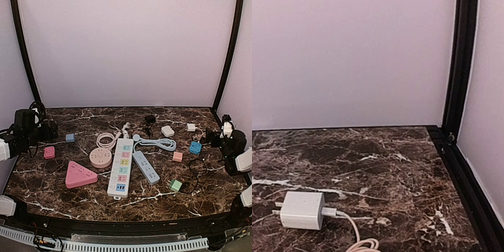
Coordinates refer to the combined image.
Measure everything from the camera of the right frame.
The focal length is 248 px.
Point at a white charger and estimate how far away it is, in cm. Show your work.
Location: (302, 209)
Opposite edges: (281, 209), (335, 212)
Apparent size = √((335 - 281)² + (212 - 209)²) = 54 px
Real size ≈ 6.0 cm
Depth = focal length × real size / apparent size = 248 × 6.0 / 54 = 27.6 cm
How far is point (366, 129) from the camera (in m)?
0.449
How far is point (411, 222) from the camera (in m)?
0.269
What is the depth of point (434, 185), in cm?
32.1
